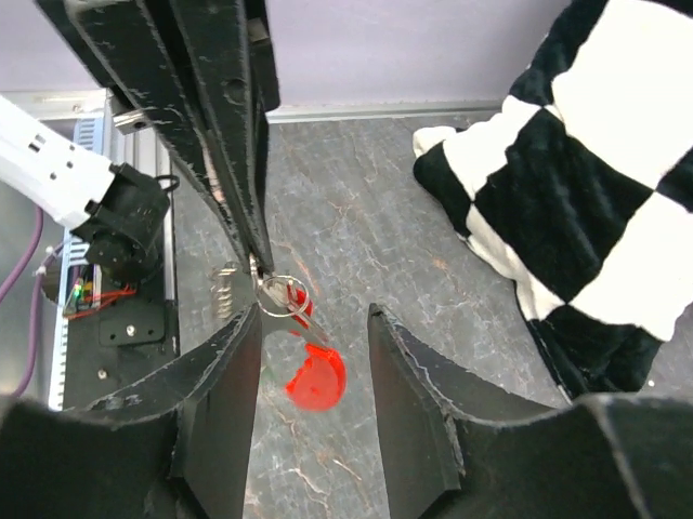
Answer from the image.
### Which of the point at (592,221) and the point at (256,133) is at the greater distance from the camera?
the point at (592,221)

### camera to the point at (185,282) distance pls
In centimeters, please.
54.6 cm

### From this vantage point, how far off is the point at (664,54)? In centimeters, please.
46.0 cm

### How far is the point at (245,147) from me, looking through this camera? In centimeters, please.
18.0 cm

